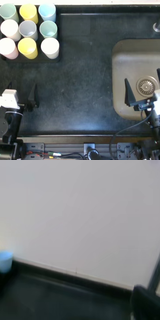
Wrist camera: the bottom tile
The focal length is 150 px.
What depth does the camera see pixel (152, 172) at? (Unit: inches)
Its depth is about 17 in.

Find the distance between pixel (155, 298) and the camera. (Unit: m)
Pixel (155, 298) sits about 0.08 m away.

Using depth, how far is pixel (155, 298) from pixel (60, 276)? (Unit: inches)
Somewhere around 20 in.

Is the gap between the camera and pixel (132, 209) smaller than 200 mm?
No.

